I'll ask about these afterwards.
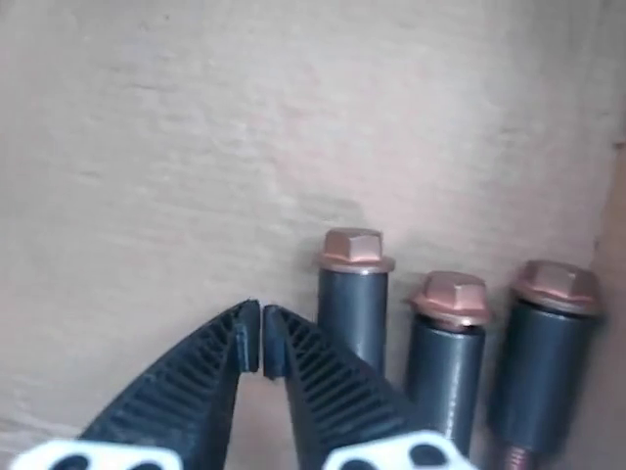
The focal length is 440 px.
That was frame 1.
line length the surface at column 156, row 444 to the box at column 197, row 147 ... 3.3 inches
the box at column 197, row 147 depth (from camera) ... 5.2 inches
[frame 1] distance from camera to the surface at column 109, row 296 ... 5.5 inches
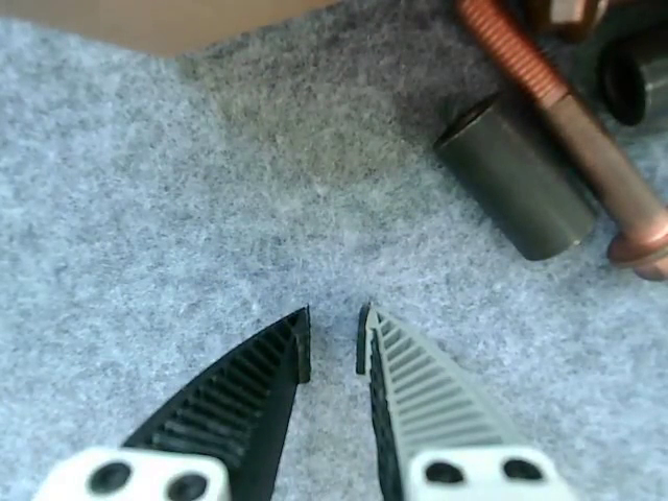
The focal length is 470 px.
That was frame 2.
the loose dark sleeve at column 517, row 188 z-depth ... 3.7 inches
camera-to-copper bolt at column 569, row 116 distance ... 3.7 inches
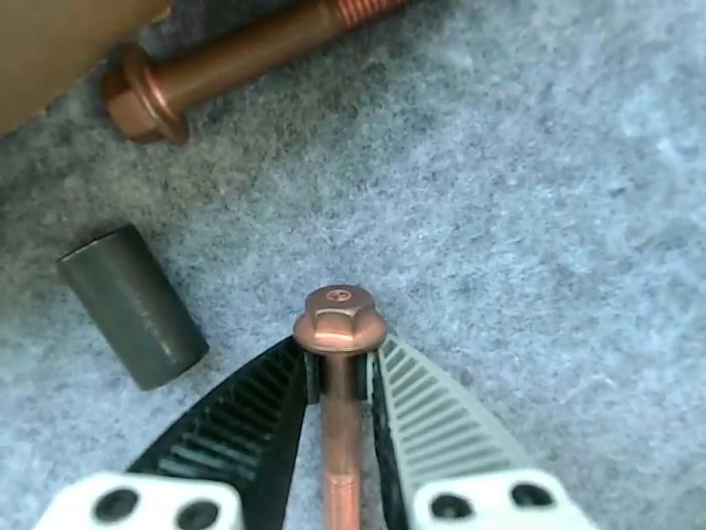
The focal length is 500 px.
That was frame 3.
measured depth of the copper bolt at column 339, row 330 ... 4.1 inches
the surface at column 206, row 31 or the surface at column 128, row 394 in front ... The surface at column 206, row 31
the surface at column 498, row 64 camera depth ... 3.8 inches
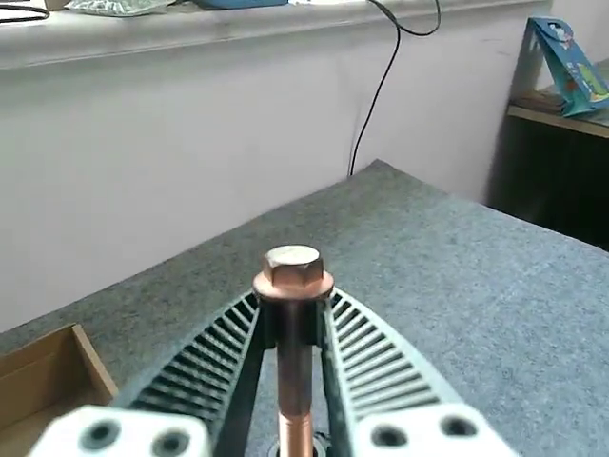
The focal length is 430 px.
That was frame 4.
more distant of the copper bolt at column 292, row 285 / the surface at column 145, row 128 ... The surface at column 145, row 128
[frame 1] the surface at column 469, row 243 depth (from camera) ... 5.0 inches
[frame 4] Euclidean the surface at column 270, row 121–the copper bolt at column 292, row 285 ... 17.2 inches
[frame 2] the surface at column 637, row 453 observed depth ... 4.8 inches
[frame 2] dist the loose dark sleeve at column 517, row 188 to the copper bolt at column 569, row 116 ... 0.7 inches
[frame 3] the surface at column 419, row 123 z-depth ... 4.0 inches
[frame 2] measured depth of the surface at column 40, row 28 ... 4.1 inches
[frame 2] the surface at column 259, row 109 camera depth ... 4.2 inches
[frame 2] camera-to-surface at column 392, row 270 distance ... 4.5 inches
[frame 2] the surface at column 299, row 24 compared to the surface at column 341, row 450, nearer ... The surface at column 299, row 24
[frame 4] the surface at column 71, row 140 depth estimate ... 14.6 inches
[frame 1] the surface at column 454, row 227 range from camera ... 5.0 inches
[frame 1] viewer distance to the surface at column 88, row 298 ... 5.6 inches
